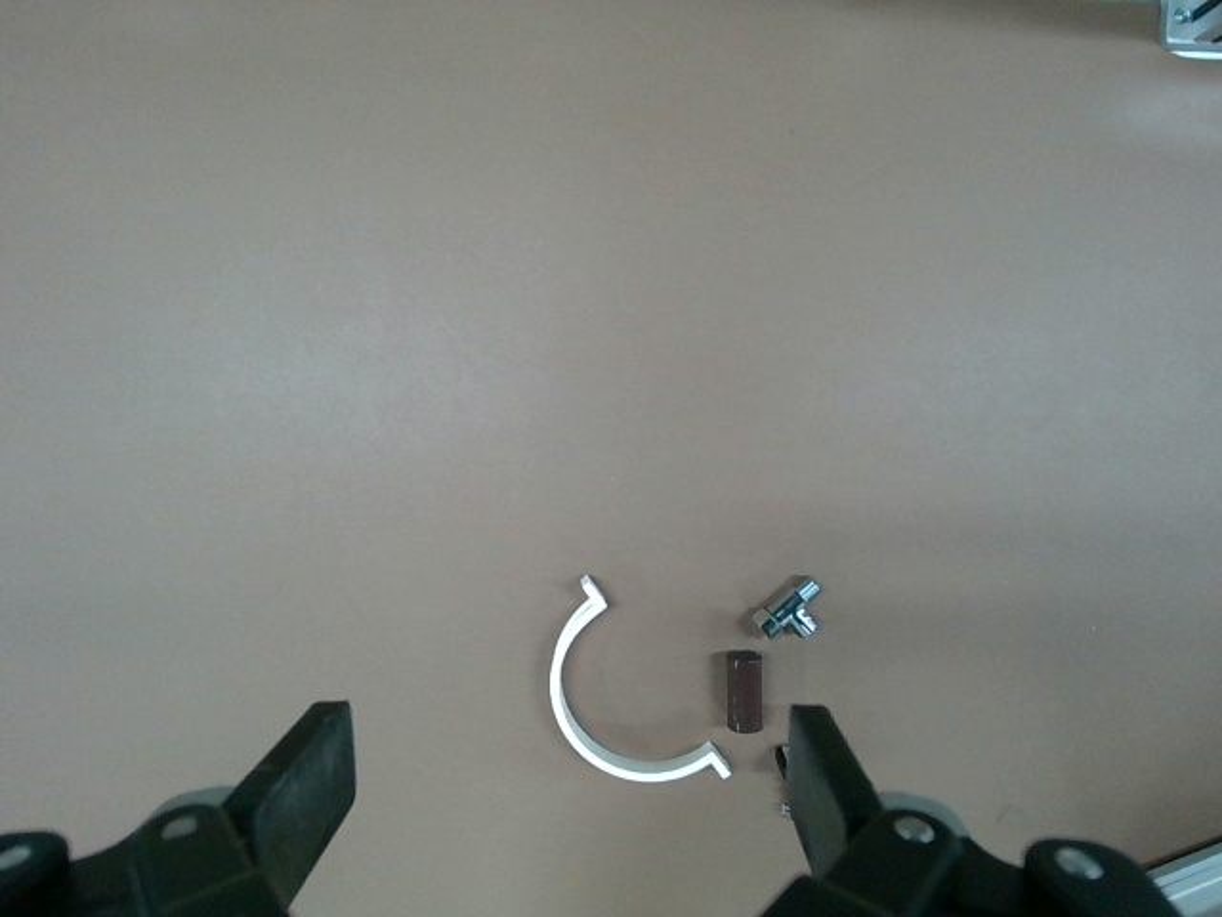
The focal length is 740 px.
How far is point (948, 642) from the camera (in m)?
0.623
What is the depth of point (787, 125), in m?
0.602
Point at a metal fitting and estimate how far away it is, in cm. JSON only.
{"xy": [787, 608], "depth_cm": 60.1}
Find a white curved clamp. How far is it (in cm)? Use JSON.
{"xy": [583, 742], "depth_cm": 60.1}
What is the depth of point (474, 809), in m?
0.622
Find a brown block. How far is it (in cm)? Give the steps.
Pixel: (743, 688)
Edge pixels: (743, 650), (743, 732)
Apparent size = 732 - 650 = 82 px
Real size: about 6.6 cm
Distance from the camera = focal length * real size / apparent size = 740 * 6.6 / 82 = 59.6 cm
